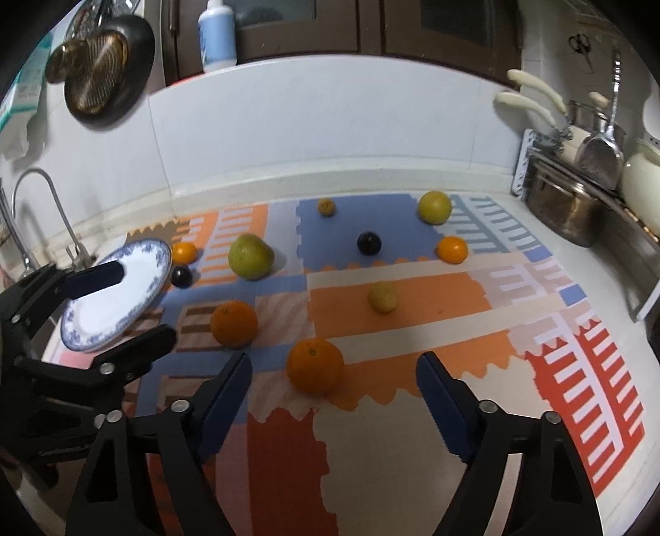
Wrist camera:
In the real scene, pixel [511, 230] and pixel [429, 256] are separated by 187 mm, point to point.
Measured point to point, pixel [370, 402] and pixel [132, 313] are 261 mm apart.
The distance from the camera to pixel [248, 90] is 293 mm.
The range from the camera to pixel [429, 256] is 288 mm.
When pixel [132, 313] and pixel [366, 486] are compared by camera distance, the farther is pixel [132, 313].
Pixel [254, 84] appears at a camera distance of 288 mm.
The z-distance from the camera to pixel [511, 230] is 332 mm.
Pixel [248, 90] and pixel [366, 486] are 485 mm apart.
